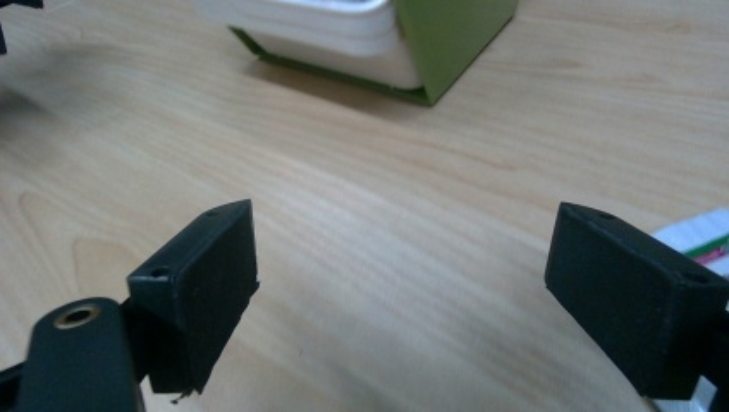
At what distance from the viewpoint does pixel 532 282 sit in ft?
0.413

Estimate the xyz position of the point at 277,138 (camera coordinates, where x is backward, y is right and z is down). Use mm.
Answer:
(-195, -45, -35)

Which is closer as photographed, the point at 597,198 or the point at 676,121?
the point at 597,198

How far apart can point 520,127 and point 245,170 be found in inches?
5.26

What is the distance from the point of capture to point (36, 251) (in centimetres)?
16.4

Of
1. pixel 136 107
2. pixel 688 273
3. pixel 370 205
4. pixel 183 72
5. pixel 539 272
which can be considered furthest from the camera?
pixel 183 72

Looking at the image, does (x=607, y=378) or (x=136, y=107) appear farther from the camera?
(x=136, y=107)

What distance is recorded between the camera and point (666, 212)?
0.137 meters

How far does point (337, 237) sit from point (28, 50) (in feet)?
1.191

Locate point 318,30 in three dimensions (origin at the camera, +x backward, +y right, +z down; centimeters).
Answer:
(-15.4, -1.9, -7.3)

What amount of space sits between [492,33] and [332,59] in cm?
9.9

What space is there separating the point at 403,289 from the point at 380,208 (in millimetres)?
38

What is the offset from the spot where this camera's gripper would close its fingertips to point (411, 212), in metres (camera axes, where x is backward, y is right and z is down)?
(-0.040, 0.011, -0.004)

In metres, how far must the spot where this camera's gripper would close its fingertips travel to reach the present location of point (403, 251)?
0.030

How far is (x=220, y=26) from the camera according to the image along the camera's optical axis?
0.303 m

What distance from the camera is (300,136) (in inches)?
7.63

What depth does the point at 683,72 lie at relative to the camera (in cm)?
18.9

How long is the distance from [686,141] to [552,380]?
0.126 meters

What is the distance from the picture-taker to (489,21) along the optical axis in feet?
0.702

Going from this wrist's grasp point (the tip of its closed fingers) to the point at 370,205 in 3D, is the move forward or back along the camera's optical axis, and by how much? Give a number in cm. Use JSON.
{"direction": "forward", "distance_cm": 4.5}

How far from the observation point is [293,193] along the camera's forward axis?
6.60 inches

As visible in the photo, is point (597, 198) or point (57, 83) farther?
point (57, 83)

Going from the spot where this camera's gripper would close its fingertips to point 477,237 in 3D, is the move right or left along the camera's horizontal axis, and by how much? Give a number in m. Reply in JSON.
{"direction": "right", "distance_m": 0.034}

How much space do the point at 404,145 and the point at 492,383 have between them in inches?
4.32

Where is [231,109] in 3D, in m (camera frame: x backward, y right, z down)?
(-0.220, -0.078, -0.057)

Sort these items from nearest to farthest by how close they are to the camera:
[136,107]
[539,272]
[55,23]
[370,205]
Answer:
[539,272], [370,205], [136,107], [55,23]

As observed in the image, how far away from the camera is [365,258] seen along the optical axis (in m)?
0.140
